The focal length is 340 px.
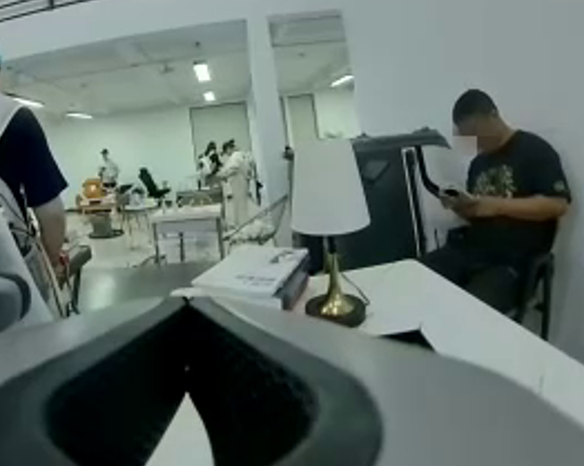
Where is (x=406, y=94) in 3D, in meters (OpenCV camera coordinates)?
(0.846, -0.917, 2.285)

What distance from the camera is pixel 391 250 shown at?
180.2 cm

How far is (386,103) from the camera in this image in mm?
2582

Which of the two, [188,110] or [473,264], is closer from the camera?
[473,264]

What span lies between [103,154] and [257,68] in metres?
4.238

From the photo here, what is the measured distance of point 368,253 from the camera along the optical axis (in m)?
1.800

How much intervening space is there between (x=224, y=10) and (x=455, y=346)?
323.5 centimetres

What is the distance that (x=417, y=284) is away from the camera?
899 millimetres

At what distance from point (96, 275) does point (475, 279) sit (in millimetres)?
3597

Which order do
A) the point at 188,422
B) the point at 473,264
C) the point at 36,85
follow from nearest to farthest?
the point at 188,422 < the point at 473,264 < the point at 36,85

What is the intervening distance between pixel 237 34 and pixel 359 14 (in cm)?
144.2

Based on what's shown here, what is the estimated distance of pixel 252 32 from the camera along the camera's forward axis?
9.251 ft

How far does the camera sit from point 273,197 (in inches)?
126.61

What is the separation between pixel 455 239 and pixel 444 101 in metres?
0.832

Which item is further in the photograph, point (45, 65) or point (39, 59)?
point (45, 65)

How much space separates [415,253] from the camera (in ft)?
5.919

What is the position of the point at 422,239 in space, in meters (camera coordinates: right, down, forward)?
(0.661, 0.049, 1.789)

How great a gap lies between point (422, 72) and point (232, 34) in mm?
2232

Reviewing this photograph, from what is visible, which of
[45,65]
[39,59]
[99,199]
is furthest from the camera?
[99,199]

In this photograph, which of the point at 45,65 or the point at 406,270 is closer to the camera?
the point at 406,270

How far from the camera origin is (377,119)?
110.27 inches

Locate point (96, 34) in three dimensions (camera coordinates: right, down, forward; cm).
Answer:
(-185.3, -191.5, 250.5)

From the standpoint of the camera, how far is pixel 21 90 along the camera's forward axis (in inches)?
155.09
